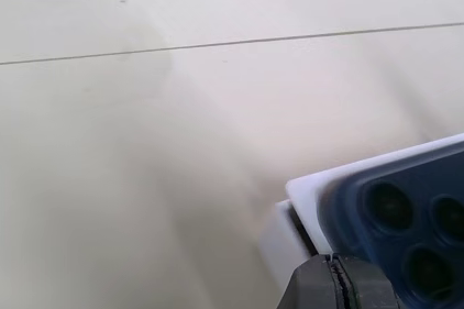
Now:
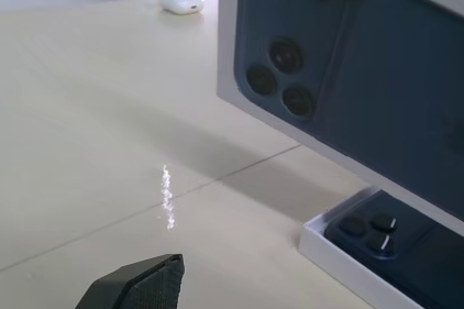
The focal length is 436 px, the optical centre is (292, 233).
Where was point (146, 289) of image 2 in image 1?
on the gripper
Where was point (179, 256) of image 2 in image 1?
on the gripper
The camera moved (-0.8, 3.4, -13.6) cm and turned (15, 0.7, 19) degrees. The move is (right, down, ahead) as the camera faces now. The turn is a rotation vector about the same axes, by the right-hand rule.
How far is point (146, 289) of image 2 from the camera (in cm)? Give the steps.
Same point in image 1: it moves with the camera, so can't triangulate
Depth ≈ 7.9 cm
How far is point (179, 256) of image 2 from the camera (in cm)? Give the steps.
Same point in image 1: it moves with the camera, so can't triangulate
Depth ≈ 10.1 cm
